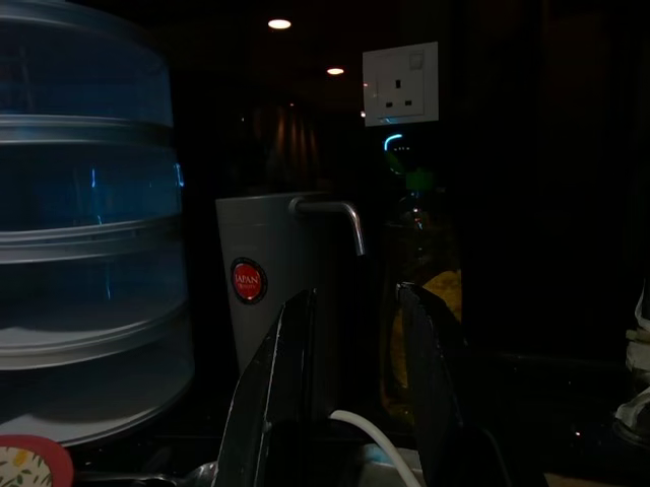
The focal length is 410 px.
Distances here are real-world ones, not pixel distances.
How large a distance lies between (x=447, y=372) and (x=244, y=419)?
3.6cm

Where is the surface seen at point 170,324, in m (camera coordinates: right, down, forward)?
(-0.167, 0.093, 0.433)

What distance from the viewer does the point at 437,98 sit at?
42.0 cm

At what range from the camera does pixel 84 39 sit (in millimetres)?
400

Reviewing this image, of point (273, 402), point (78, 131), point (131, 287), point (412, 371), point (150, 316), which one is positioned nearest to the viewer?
point (273, 402)

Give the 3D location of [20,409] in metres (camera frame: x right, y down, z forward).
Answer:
(-0.312, 0.176, 0.413)

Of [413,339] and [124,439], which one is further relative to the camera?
[124,439]

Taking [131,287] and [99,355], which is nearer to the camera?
[99,355]

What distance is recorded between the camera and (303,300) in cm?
9.6

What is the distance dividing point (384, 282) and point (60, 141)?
1.058 feet

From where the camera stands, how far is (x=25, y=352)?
358 millimetres

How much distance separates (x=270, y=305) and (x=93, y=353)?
0.17m

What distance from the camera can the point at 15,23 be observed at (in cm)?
35.6

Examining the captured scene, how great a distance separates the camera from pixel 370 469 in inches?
15.29

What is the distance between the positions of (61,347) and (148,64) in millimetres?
322

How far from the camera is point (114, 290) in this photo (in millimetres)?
502

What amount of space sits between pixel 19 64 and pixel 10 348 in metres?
0.27

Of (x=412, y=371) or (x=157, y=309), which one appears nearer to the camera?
(x=412, y=371)

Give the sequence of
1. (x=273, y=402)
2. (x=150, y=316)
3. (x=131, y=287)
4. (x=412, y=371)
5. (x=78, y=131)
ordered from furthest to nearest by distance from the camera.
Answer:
(x=131, y=287) → (x=150, y=316) → (x=78, y=131) → (x=412, y=371) → (x=273, y=402)

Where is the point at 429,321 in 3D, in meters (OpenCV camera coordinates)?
(0.022, 0.018, 0.088)

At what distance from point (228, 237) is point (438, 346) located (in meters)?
0.34

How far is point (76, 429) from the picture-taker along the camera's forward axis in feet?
1.29

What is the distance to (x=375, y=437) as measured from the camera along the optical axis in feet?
1.28
